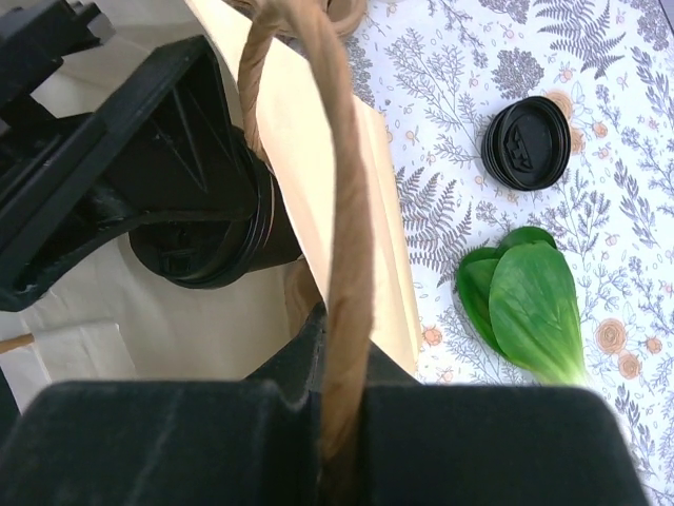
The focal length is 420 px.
[request] What's the distance from my viewpoint to point (422, 320)?
A: 42.8 centimeters B: 102.6 centimeters C: 66.3 centimeters D: 159.0 centimeters
[reply] A
[request] Is point (251, 202) more in the foreground than point (187, 63)?
A: Yes B: No
[reply] B
[request] Give me the range from the camera to point (590, 84).
A: 46.9 centimeters B: 100.8 centimeters C: 467.0 centimeters D: 217.0 centimeters
[reply] A
[request] Is the camera more than 70 centimeters away from point (580, 61)?
A: Yes B: No
[reply] B
[request] In this picture, how far from the camera is point (397, 86)?
A: 43.5 centimeters B: 209.6 centimeters C: 124.1 centimeters D: 73.4 centimeters
[reply] A
[request] Are the camera and point (471, 260) separated by more than 60 centimeters?
A: No B: Yes
[reply] A
[request] How much is the distance from point (422, 320) to point (471, 260)?
A: 12.2 centimeters B: 7.9 centimeters
[reply] B
